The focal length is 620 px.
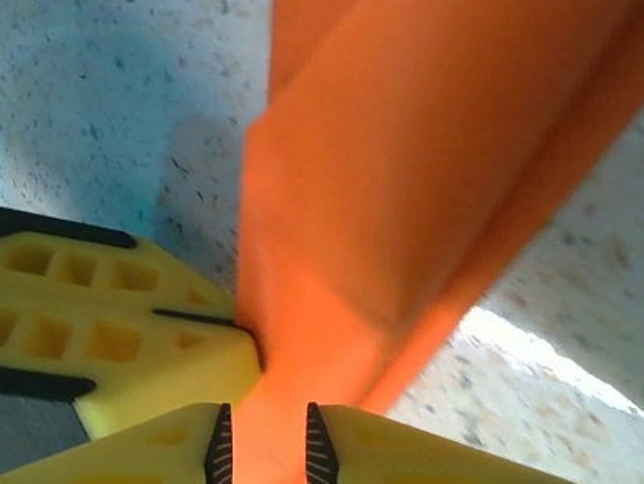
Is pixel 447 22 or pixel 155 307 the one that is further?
pixel 155 307

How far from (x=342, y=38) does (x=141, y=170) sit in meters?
0.079

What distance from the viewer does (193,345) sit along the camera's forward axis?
0.401 feet

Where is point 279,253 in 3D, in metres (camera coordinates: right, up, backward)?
(-0.009, -0.002, -0.128)

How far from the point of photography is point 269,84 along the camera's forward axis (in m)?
0.125

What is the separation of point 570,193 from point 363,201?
0.033m

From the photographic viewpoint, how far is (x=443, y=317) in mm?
114

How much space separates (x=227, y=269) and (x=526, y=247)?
0.076 metres

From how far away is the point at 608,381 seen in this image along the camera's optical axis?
0.328ft

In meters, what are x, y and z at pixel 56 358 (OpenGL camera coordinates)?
(-0.051, -0.022, -0.116)

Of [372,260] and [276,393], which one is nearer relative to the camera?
[372,260]

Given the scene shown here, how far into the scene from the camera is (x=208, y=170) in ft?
0.481

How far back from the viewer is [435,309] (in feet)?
0.375

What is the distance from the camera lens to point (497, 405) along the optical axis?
11.4 cm

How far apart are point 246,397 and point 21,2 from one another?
0.460 ft

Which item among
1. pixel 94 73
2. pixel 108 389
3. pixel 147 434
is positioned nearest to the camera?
pixel 147 434

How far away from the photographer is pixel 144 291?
13.7 cm

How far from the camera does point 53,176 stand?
200 millimetres

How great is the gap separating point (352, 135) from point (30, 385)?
0.231 ft

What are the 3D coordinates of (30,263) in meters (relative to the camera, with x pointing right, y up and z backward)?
(-0.065, -0.005, -0.133)

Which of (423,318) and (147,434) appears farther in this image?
(423,318)

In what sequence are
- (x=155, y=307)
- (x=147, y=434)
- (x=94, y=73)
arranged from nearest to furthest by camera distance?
(x=147, y=434) < (x=155, y=307) < (x=94, y=73)

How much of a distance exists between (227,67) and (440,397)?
0.265ft
